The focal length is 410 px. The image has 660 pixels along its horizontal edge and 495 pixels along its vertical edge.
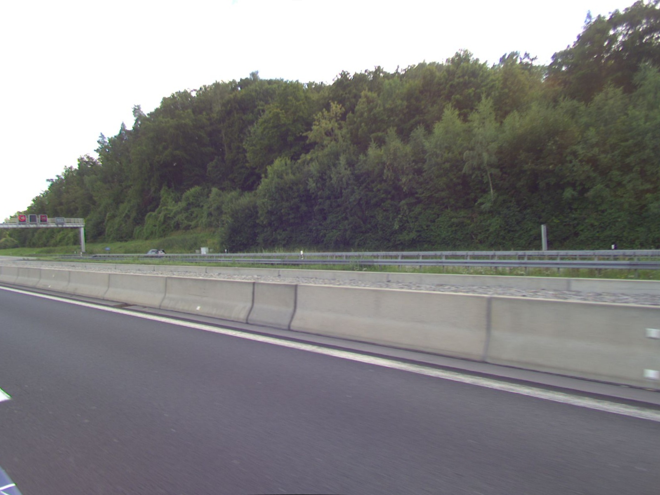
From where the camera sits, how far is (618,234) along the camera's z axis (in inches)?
1279

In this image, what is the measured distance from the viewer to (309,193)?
165ft

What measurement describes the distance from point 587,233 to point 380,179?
737 inches

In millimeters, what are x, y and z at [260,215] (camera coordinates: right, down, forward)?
(-9490, -4158, 55026)

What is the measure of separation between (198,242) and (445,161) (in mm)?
44518

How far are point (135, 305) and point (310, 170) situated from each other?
127 feet

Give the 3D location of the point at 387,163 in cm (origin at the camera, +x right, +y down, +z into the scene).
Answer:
(568, -817, 4196)

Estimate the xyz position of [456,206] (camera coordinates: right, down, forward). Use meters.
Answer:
(12.06, -3.86, 40.65)

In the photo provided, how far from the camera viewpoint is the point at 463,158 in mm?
37261

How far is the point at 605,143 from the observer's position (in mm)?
33279

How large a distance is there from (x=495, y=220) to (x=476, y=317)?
3371 centimetres

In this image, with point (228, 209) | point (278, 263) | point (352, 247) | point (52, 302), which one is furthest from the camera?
point (228, 209)

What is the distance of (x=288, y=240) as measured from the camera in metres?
53.6

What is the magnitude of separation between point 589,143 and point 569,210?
5.19 m

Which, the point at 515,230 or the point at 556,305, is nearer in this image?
the point at 556,305

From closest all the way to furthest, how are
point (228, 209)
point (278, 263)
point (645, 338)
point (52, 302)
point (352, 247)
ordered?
point (645, 338) < point (52, 302) < point (278, 263) < point (352, 247) < point (228, 209)

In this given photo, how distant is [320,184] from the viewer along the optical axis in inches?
1918

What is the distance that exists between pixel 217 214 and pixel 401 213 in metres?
41.5

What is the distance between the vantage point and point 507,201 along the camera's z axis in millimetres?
39481

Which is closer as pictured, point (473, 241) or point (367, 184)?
point (473, 241)

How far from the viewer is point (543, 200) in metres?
35.5

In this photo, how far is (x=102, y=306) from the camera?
1092cm

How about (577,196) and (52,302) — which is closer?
(52,302)
